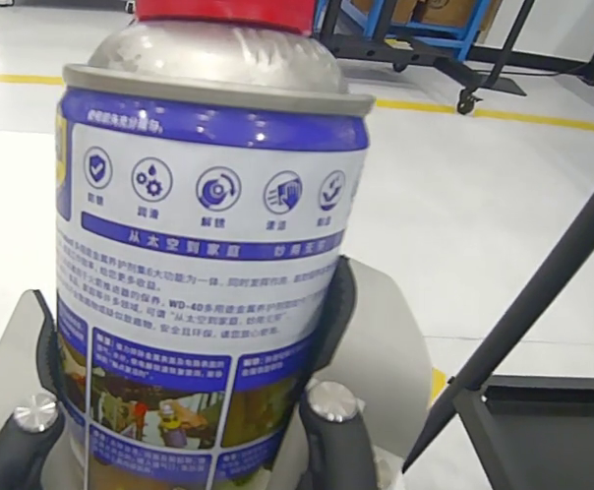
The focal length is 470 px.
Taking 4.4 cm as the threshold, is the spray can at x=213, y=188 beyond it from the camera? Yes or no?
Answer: Yes
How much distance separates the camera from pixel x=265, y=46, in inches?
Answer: Approx. 3.1 in
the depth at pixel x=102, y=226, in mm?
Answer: Approx. 74 mm
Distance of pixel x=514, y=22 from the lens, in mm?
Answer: Approx. 2739 mm
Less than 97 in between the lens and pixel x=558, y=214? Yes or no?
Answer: Yes
